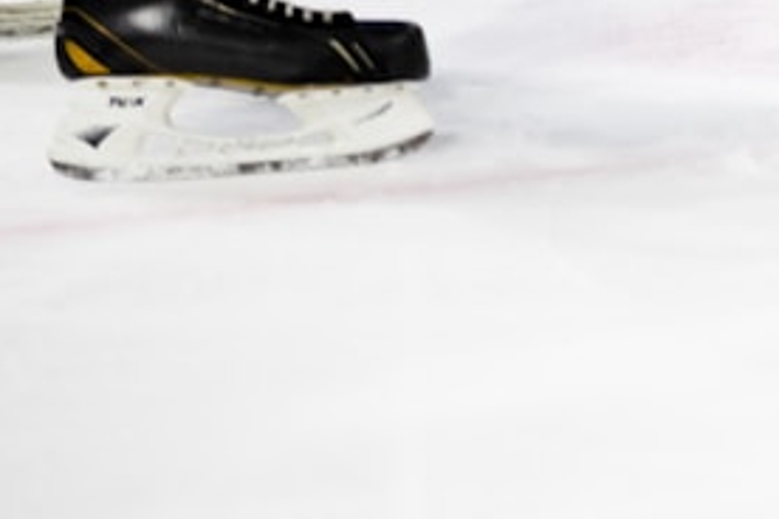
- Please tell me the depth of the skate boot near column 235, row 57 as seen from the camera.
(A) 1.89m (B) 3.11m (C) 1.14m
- (B)
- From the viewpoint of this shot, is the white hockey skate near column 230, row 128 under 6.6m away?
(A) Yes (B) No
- (A)
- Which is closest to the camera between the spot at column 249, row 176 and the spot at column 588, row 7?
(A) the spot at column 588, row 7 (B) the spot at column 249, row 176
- (B)
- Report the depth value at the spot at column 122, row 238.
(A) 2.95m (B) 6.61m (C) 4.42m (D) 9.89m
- (A)
